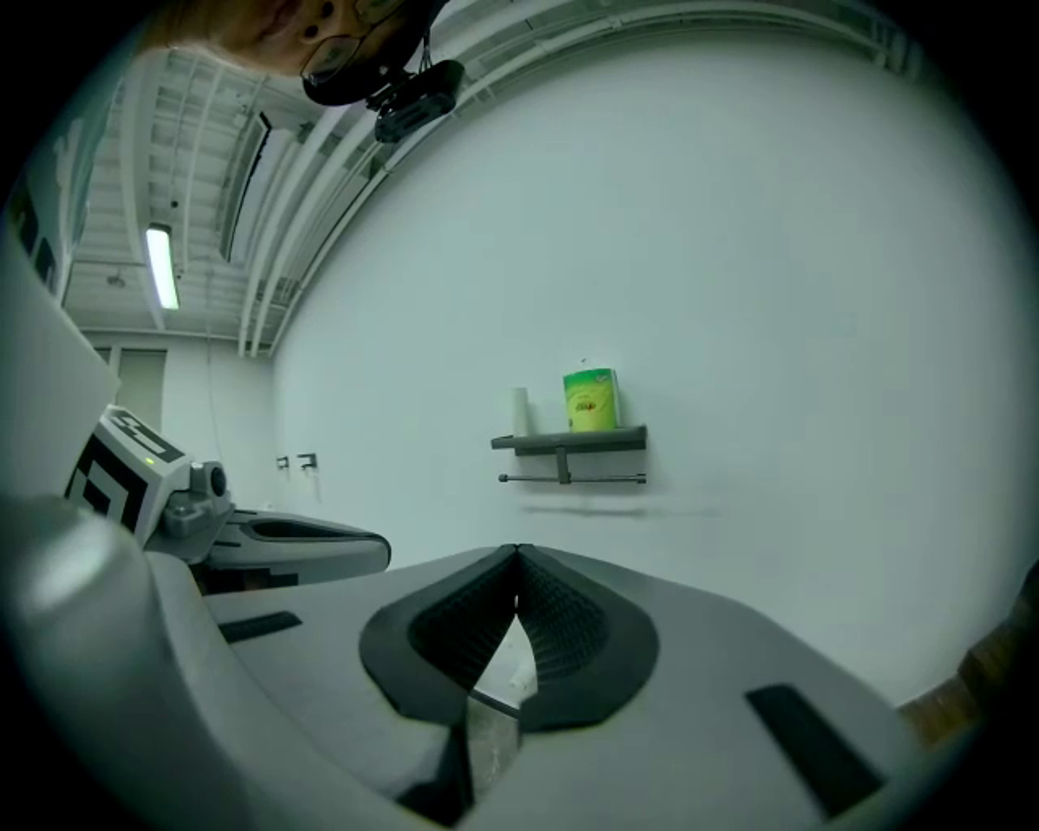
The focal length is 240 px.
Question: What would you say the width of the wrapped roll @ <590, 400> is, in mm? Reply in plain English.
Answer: To grasp the wrapped roll @ <590, 400>, the gripper must open about 92 millimetres.

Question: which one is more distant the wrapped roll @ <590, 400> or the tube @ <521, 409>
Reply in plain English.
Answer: Of the pair the wrapped roll @ <590, 400> and the tube @ <521, 409>, the one farther out is the tube.

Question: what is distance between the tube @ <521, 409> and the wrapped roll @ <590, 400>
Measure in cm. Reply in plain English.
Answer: Going straight from the tube @ <521, 409> to the wrapped roll @ <590, 400> covers 15.3 centimetres.

